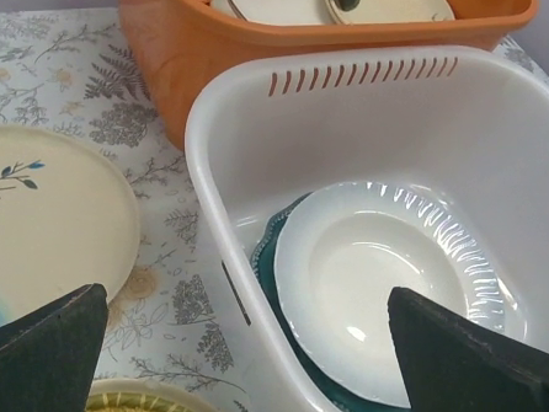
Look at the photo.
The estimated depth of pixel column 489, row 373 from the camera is 3.5 inches.
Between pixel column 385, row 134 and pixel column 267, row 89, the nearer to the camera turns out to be pixel column 267, row 89.
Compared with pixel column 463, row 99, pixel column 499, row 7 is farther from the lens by 2.8 inches.
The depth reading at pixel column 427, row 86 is 16.9 inches.
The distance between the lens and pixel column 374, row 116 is 16.8 inches.
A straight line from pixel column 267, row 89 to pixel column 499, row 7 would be 12.7 inches long.
